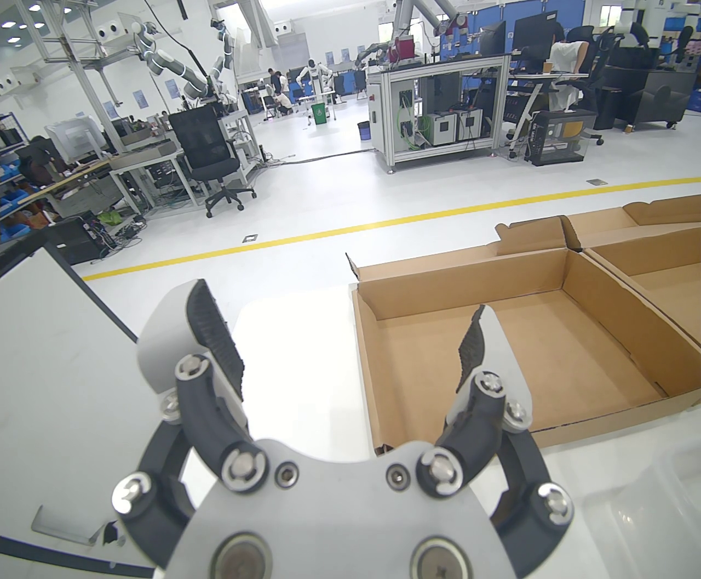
Between the point at (104, 72) and the point at (513, 294), what's the distance in cm? No need to be exact. Write numbers in words. five hundred thirty-four centimetres
Judge whether the point at (529, 168) lies more than 400 centimetres away from the camera. Write 1 for yes and 0 for no. 0
Judging from the image, how far is the point at (99, 490) from the point at (283, 301) in cm? No need to be exact. Write numbers in words. forty-two centimetres
Less than 20 centimetres between the lens and the point at (513, 294)? Write 1 for yes and 0 for no. 0
Distance, the point at (222, 192) to the point at (529, 168) in cm? No need to be exact. Write numbers in words. three hundred twenty-two centimetres
Depth-wise, the point at (104, 72) or the point at (290, 212): which comes first? the point at (290, 212)
which of the point at (222, 192) and the point at (99, 490) does the camera see from farther away the point at (222, 192)
